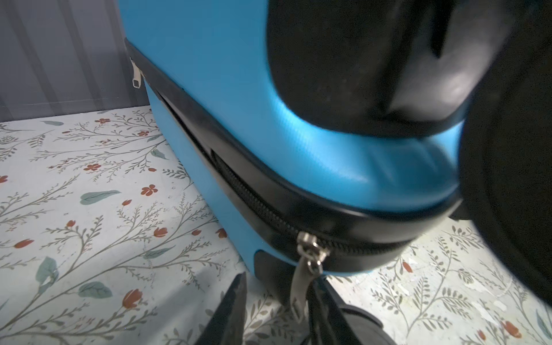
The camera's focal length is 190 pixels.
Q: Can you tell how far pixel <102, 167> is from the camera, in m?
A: approx. 0.231m
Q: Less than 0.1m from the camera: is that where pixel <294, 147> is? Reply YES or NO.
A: YES
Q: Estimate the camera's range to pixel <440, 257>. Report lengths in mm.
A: approx. 205mm
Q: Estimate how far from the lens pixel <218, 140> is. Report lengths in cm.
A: approx. 9.2cm
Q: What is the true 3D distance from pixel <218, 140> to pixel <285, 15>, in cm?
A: approx. 5.8cm
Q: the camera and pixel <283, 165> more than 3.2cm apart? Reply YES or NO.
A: YES
